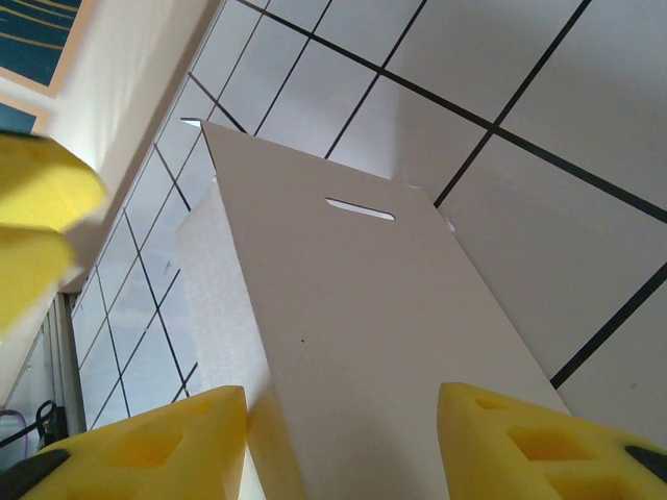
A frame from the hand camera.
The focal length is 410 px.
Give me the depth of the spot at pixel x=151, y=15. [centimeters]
53.0 cm
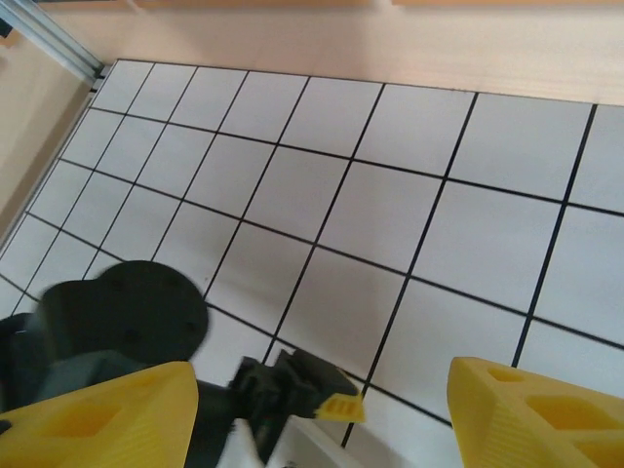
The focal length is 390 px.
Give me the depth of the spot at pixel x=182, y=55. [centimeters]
56.0 cm
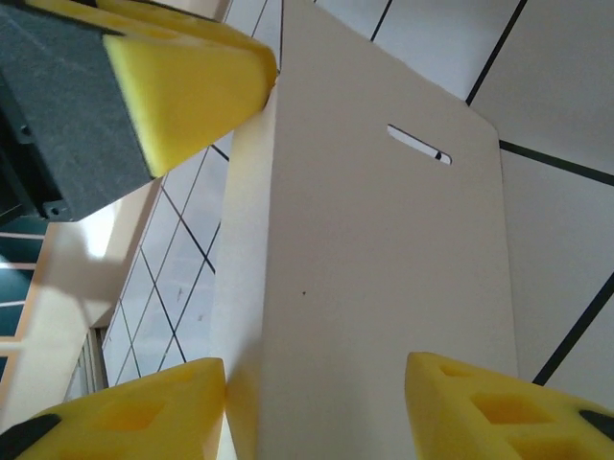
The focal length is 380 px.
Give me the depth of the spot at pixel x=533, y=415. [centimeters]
6.5 cm
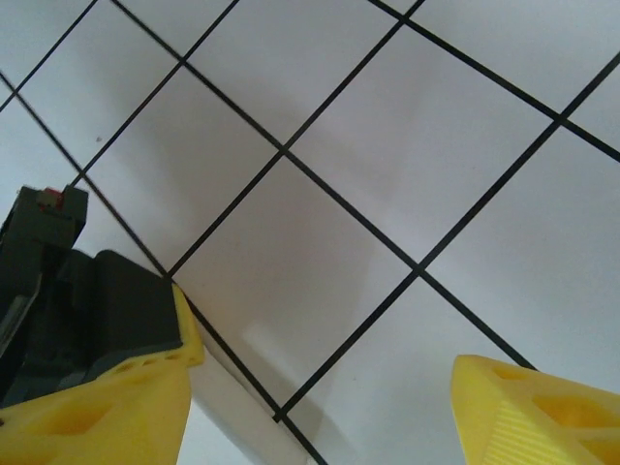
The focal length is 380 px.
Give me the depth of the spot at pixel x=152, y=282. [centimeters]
17.9 cm
